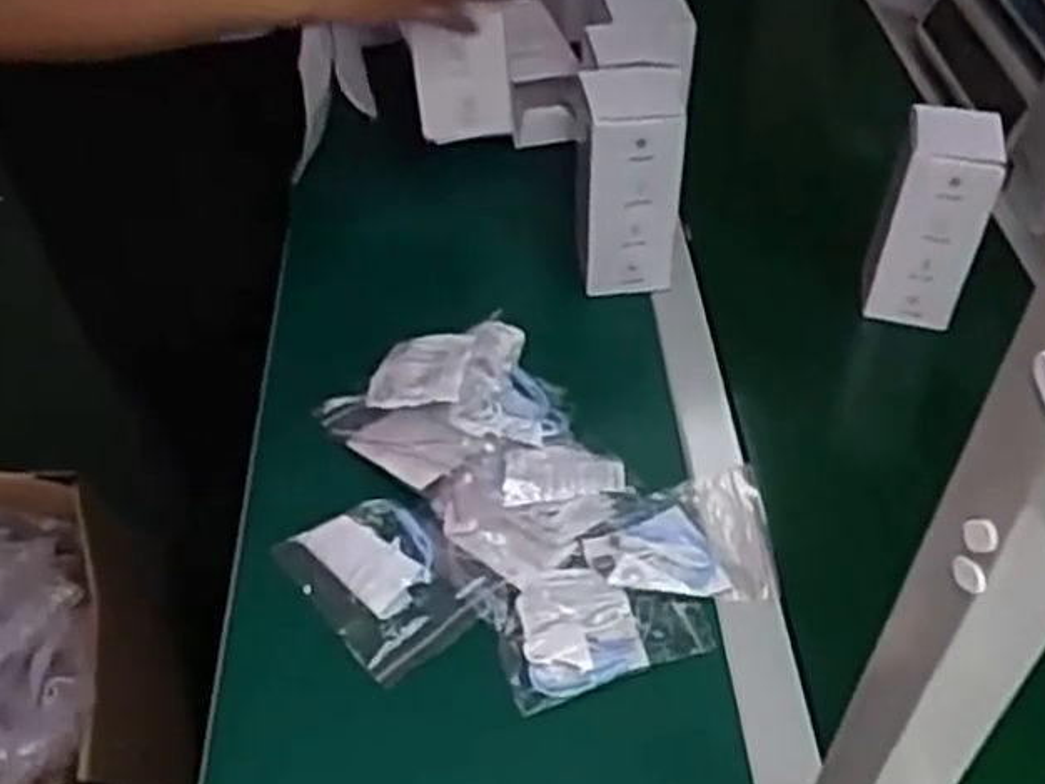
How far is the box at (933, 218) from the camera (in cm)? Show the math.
Edges: (969, 109), (902, 326)
Actual span: about 18.3 cm
Apparent span = sqrt((969 - 902)^2 + (326 - 109)^2) = 227 px
Focal length: about 1100 px
Depth = focal length * actual span / apparent span = 1100 * 18.3 / 227 = 88.7 cm
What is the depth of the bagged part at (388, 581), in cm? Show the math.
Edges: (335, 516), (432, 657)
Actual span: about 10.7 cm
Apparent span = sqrt((432 - 335)^2 + (657 - 516)^2) = 171 px
Depth = focal length * actual span / apparent span = 1100 * 10.7 / 171 = 68.8 cm
